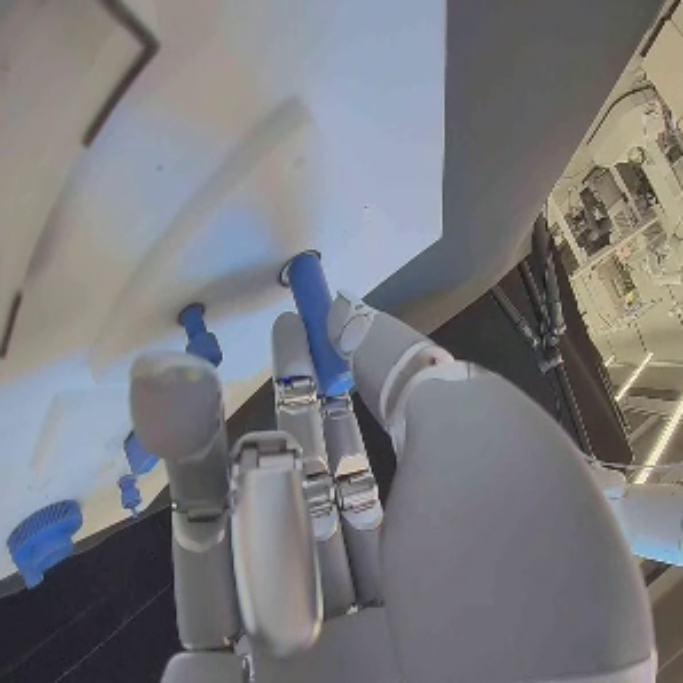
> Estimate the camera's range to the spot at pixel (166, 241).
8.8cm.
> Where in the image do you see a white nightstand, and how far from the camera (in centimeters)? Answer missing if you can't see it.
missing
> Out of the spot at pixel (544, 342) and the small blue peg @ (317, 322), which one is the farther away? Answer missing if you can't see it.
The spot at pixel (544, 342).
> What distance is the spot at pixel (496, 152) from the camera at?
15.8cm.
